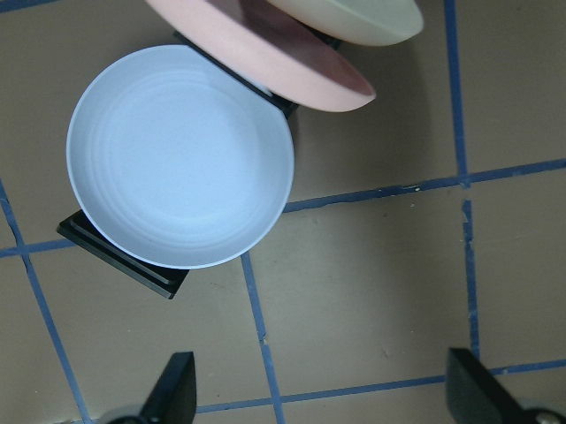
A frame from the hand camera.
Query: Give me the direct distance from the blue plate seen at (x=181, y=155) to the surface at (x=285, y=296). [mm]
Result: 191 mm
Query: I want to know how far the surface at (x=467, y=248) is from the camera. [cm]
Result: Approximately 44.1 cm.
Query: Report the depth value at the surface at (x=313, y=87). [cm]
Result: 22.6 cm, roughly.
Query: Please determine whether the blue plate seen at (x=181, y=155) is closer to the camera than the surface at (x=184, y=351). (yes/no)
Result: yes
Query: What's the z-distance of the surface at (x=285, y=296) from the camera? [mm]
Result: 460 mm or so.
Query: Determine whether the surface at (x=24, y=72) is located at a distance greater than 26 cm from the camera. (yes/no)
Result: yes
